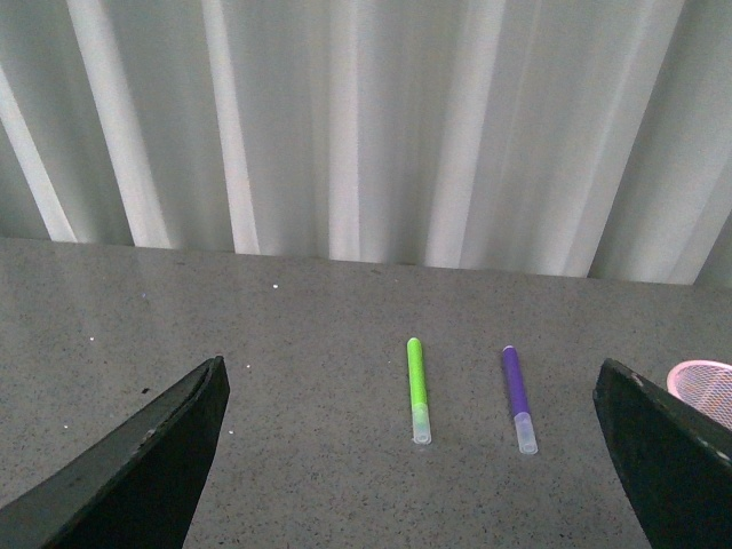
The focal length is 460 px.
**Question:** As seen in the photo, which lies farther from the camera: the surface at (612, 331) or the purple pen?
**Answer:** the surface at (612, 331)

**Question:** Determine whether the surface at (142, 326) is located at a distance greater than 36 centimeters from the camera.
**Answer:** yes

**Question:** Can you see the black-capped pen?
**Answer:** no

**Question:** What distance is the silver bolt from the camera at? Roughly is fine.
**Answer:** not found

